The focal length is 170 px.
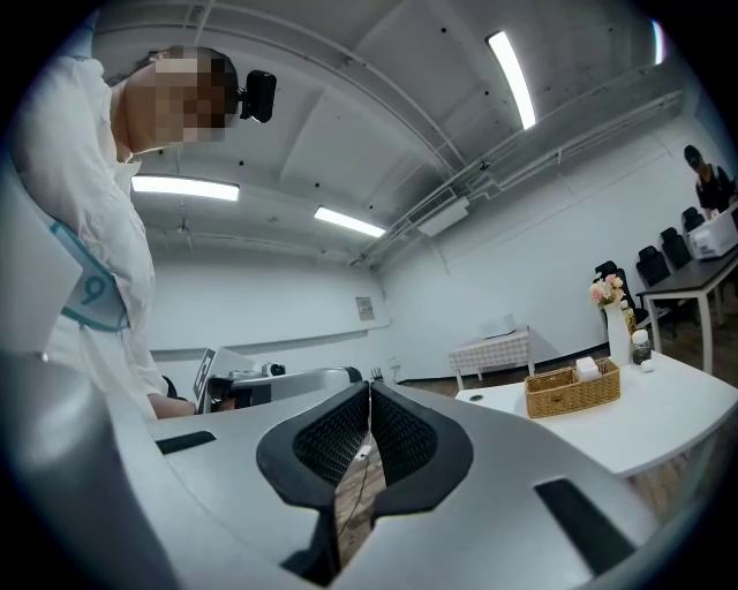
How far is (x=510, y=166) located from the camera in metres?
1.848

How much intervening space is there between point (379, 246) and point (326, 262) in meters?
1.145

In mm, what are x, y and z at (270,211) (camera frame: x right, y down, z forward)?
(-1453, -1284, 2193)

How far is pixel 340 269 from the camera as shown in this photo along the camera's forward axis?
3.702 meters

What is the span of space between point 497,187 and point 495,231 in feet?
2.351

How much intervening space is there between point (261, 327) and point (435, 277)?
3.180 metres

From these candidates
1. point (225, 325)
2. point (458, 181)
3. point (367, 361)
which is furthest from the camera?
point (367, 361)

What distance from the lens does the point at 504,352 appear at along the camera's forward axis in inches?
62.97

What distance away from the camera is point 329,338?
10.008 ft

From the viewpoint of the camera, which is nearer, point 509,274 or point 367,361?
point 509,274

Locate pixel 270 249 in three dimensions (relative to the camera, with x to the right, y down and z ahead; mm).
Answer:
(-1706, -853, 2701)

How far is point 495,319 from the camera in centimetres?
203.0

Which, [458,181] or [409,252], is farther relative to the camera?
[409,252]

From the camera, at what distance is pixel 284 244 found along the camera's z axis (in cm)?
260.5

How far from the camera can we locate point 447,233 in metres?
3.079

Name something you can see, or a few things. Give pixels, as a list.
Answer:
- box (569, 392)

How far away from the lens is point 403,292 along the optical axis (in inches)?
152.76

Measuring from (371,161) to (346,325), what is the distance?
9.099 ft
